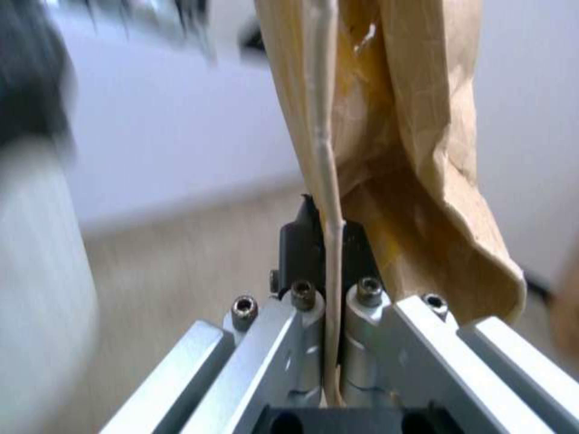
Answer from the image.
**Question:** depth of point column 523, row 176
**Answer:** Roughly 115.0 cm from the viewpoint.

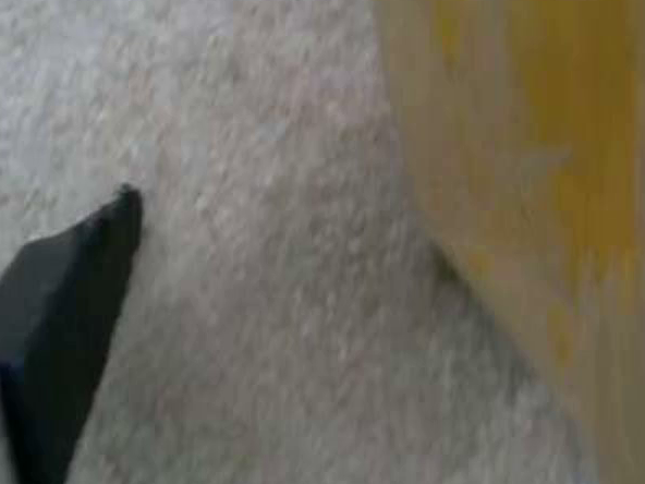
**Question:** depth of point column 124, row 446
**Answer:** Roughly 10.2 cm from the viewpoint.

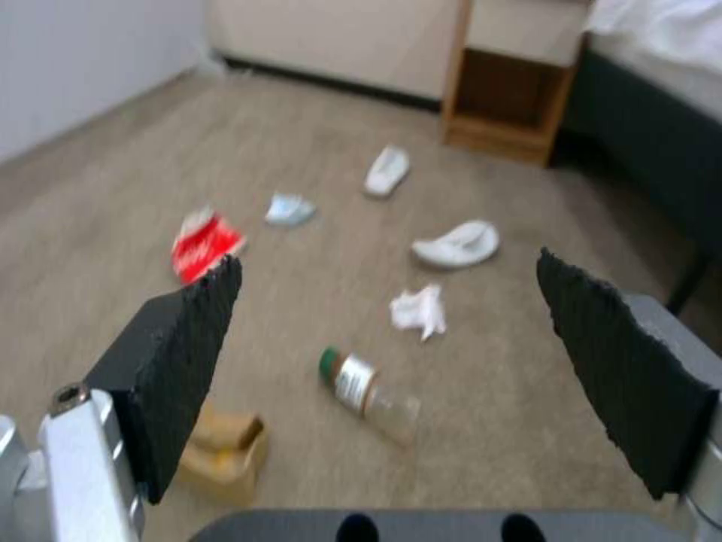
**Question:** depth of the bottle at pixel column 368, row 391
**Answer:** Roughly 54.7 cm from the viewpoint.

